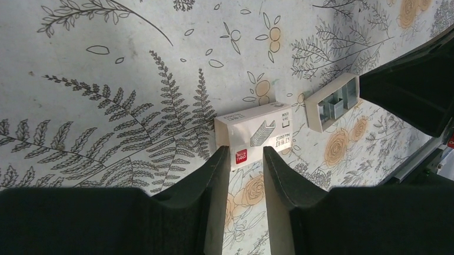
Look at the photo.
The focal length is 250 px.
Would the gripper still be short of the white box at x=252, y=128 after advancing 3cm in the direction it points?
No.
